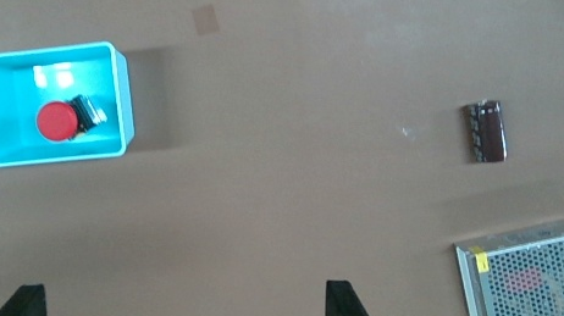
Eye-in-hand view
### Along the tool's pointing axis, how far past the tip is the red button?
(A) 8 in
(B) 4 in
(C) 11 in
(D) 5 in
(C) 11 in

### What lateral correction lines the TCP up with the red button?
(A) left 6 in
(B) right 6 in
(A) left 6 in

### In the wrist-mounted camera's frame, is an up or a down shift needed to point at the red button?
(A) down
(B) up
(B) up

